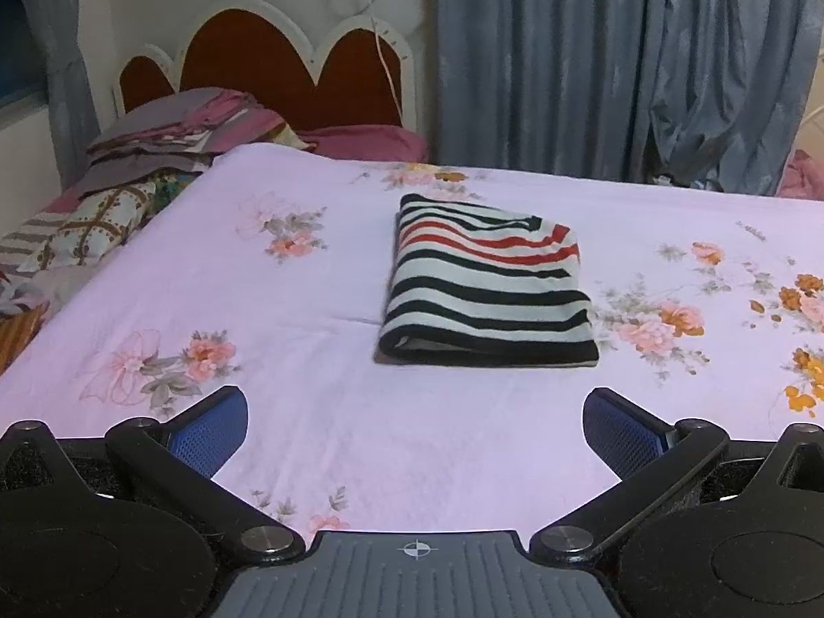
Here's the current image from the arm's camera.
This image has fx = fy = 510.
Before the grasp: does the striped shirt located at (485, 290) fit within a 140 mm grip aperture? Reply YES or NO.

NO.

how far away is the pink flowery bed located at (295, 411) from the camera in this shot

~50.2 cm.

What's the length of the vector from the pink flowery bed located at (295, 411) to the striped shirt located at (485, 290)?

~24.6 cm.

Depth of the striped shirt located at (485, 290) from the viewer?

~56.7 cm.

